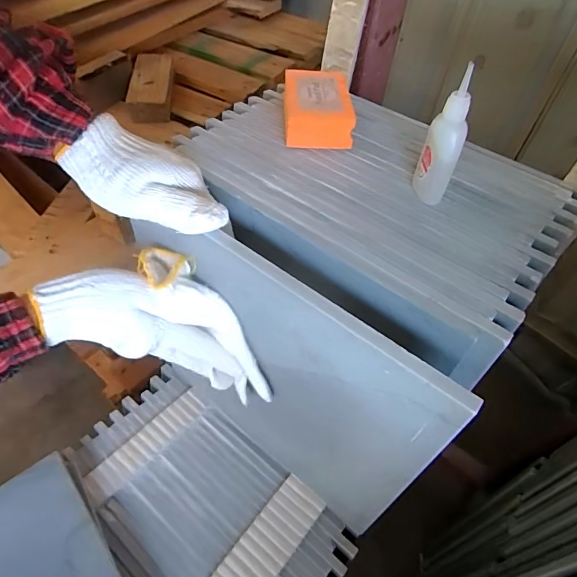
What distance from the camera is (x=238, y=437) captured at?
51.6cm

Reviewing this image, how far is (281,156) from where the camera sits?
14.62 inches

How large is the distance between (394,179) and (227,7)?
0.81m

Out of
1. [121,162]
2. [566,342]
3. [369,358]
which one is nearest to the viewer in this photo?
[369,358]

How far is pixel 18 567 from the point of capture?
15.94 inches

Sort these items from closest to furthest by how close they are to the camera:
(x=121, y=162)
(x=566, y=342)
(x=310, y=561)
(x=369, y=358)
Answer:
(x=369, y=358)
(x=121, y=162)
(x=310, y=561)
(x=566, y=342)

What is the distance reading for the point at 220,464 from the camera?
497mm

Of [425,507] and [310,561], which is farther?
[425,507]

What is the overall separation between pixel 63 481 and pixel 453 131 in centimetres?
49.8

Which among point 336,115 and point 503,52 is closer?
point 336,115

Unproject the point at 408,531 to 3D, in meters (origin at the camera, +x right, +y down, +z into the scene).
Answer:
(0.255, 0.518, 0.887)

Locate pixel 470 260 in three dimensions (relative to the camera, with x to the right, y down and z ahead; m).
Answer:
(0.129, -0.020, 0.295)

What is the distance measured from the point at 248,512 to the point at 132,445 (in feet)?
0.52

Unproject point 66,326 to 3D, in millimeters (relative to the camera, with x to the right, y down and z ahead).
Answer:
(-167, 28, 311)

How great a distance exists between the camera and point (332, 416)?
334mm

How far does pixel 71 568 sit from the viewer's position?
0.40 m

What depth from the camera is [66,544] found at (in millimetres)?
411

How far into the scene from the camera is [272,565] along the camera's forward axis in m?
0.43

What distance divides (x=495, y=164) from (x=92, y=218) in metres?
0.58

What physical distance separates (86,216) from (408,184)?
54.7cm

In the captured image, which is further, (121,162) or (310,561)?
(310,561)

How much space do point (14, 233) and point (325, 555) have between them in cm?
65.1

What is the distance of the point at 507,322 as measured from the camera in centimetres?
26.3
